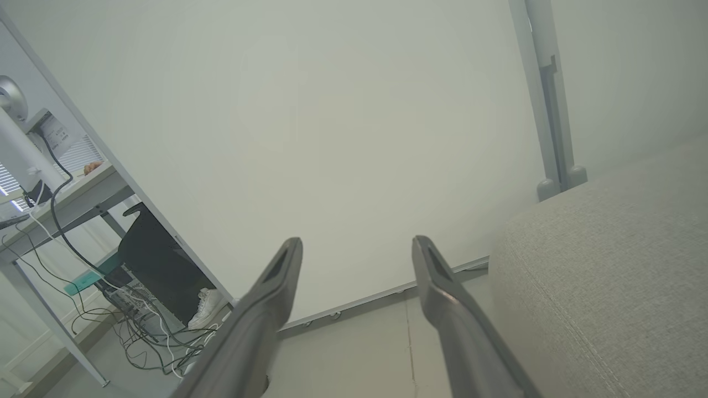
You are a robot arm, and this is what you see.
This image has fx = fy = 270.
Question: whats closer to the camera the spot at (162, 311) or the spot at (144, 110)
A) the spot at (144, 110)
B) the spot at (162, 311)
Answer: A) the spot at (144, 110)

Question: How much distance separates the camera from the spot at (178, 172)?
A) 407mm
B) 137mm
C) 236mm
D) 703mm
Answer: D) 703mm

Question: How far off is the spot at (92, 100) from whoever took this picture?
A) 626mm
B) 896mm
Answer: A) 626mm

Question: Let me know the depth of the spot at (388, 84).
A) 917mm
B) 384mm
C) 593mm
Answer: C) 593mm

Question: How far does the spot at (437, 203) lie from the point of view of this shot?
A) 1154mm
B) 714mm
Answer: B) 714mm

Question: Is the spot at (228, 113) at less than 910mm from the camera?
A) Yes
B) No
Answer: A) Yes

